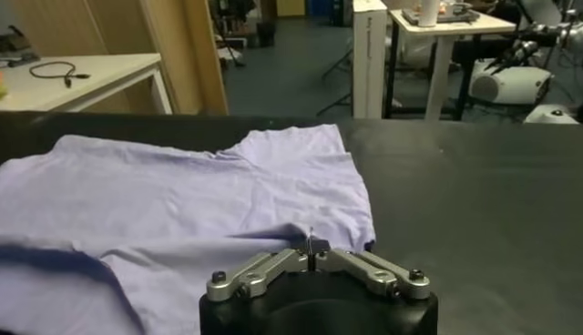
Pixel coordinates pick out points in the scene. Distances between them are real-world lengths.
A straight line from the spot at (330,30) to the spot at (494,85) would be 3.85 m long.
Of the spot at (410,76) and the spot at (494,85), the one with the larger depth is the spot at (410,76).
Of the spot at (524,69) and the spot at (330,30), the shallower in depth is the spot at (524,69).
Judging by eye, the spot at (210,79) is 2.28 m from the camera.
